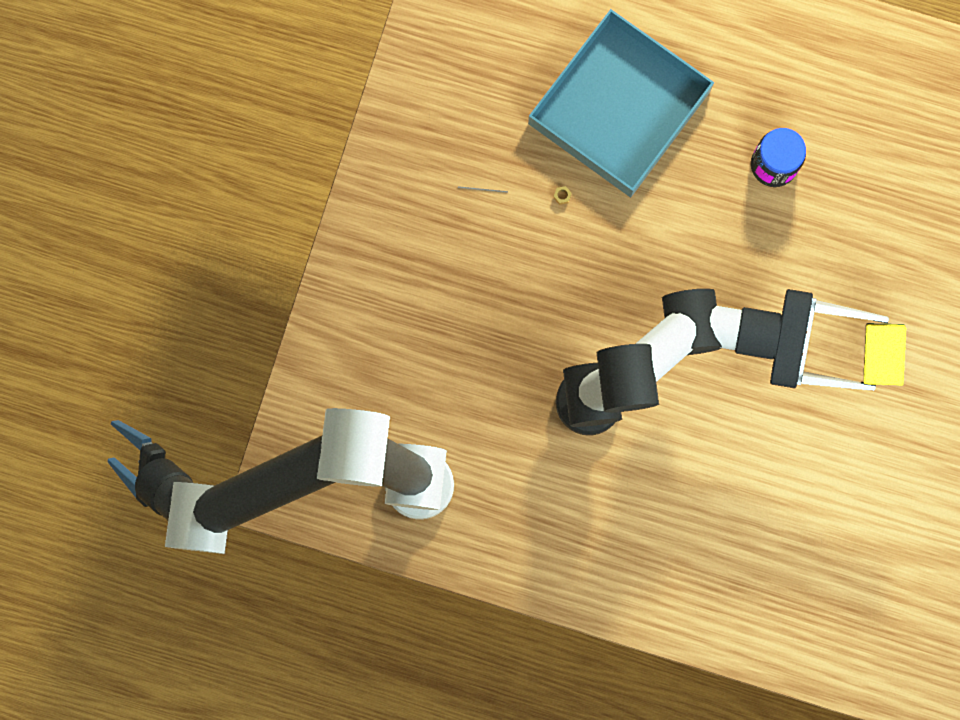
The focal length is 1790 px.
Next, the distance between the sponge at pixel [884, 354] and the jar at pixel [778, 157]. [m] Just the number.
0.37

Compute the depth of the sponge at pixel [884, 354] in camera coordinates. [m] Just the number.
2.67

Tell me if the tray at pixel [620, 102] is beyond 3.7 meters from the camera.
no

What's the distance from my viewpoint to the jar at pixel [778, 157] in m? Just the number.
2.83

